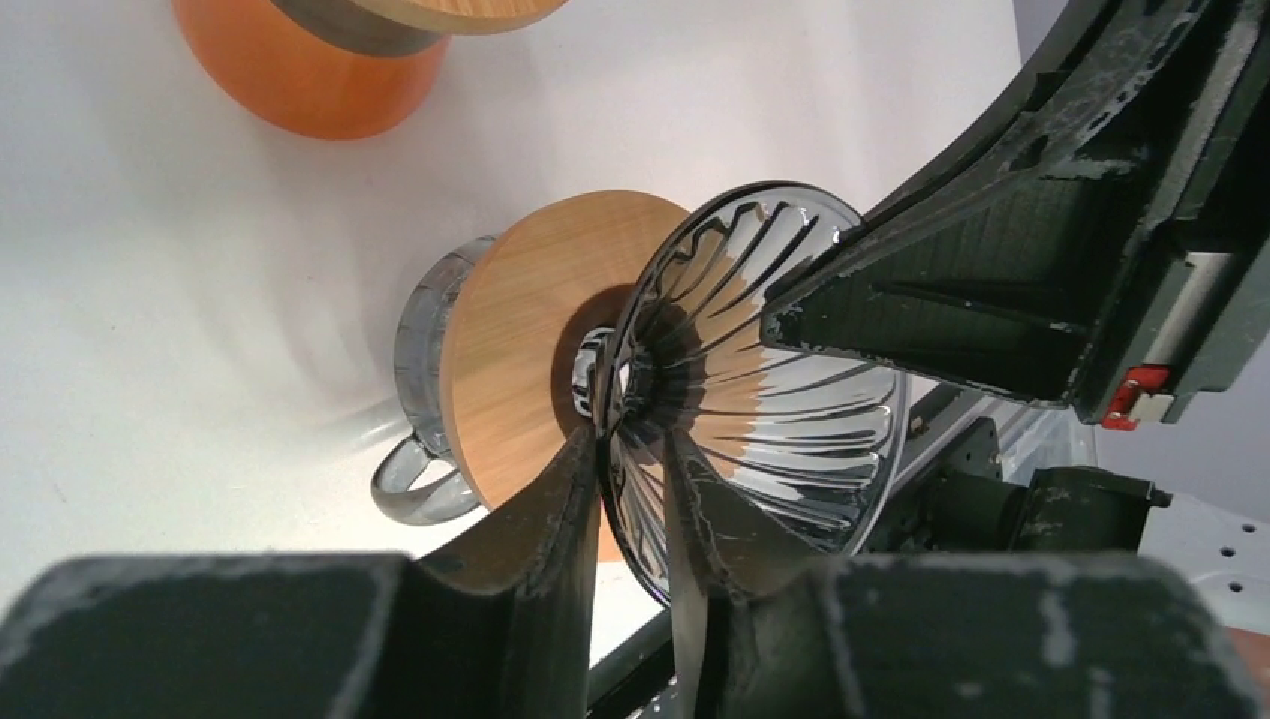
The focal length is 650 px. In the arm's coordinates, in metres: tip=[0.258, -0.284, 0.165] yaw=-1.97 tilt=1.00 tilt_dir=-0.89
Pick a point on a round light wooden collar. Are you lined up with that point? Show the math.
Round light wooden collar: pixel (548, 283)
Spot straight below the gripper: (530, 416)
Gap right in the image ≈ 0.006 m
Gap up in the image ≈ 0.039 m
Image right, in the arm's axes = (cos(yaw), sin(yaw)) = (cos(-1.97), sin(-1.97)) = (-0.389, -0.921)
Image up, in the arm's axes = (-sin(yaw), cos(yaw)) = (0.921, -0.389)
Move = gap right × image right + gap up × image up = 0.006 × (-0.389, -0.921) + 0.039 × (0.921, -0.389) = (0.034, -0.021) m
New position = tip + move = (0.258, -0.284) + (0.034, -0.021) = (0.292, -0.305) m
Length of the move = √(0.034² + (-0.021)²) = 0.040 m
Lined up (within 0.02 m)? 0.040 ≥ 0.02, so no
